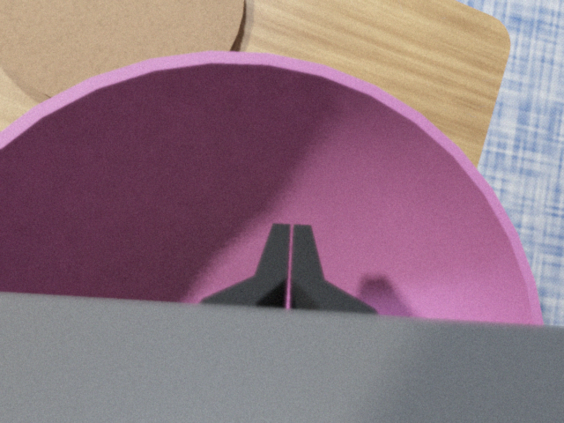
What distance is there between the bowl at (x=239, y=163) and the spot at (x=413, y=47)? Approx. 9.7 cm.
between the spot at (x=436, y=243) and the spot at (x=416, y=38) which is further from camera The spot at (x=416, y=38).
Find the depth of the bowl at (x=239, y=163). Approx. 11.1 cm.
